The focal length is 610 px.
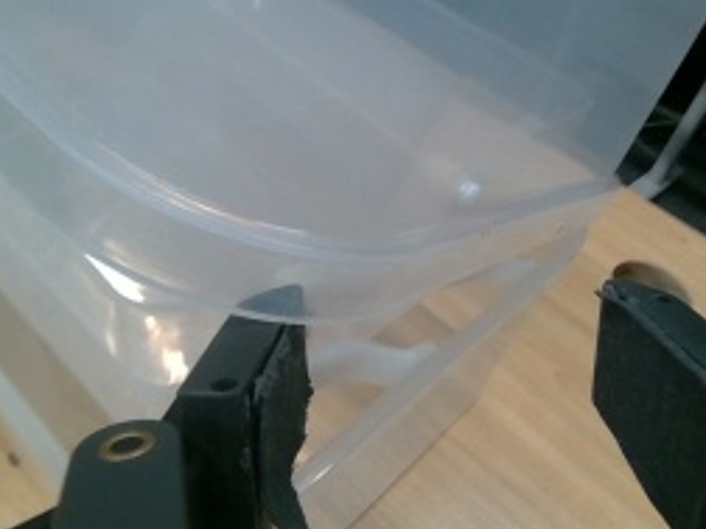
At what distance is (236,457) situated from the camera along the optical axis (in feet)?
0.23

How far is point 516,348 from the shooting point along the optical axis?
0.30 m

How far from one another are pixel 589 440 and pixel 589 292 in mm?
99

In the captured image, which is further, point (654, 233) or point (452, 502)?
point (654, 233)

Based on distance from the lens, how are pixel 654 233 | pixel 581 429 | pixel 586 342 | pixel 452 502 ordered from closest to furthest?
pixel 452 502, pixel 581 429, pixel 586 342, pixel 654 233

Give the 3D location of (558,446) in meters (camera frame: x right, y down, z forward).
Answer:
(0.091, 0.081, 0.261)

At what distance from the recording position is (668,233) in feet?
1.27

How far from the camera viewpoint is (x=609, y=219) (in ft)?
1.27

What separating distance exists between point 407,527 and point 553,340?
0.424ft

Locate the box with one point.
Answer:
(233,116)

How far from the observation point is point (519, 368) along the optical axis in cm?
28.9

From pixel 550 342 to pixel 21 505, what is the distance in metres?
0.24

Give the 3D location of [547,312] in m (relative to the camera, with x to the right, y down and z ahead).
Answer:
(0.105, 0.026, 0.320)

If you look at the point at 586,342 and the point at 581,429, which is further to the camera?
the point at 586,342

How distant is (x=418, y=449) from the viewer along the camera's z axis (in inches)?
9.49

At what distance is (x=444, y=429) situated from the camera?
25.4 centimetres

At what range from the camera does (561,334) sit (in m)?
0.31
